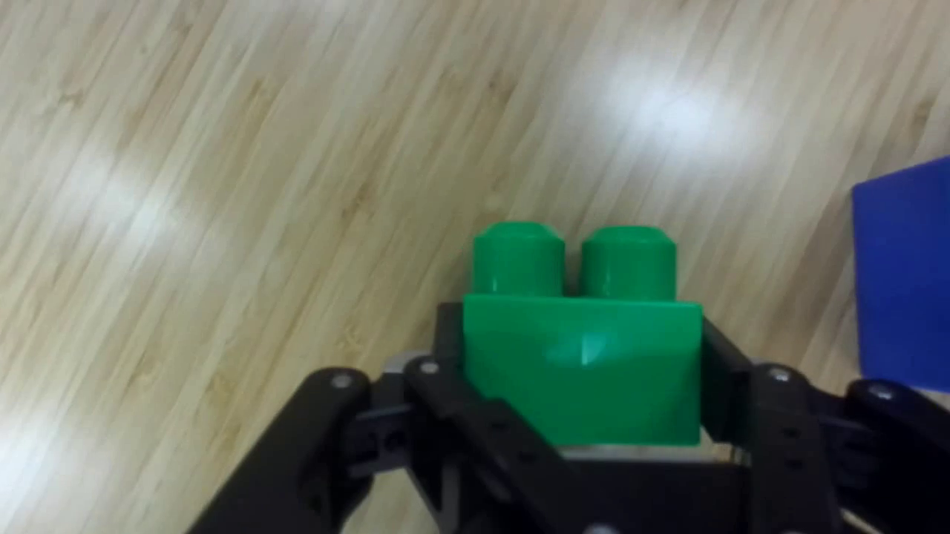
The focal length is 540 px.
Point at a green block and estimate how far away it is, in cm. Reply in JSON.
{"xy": [588, 358], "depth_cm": 14.1}
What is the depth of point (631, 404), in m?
0.141
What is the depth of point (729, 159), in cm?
18.0
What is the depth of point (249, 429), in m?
0.172
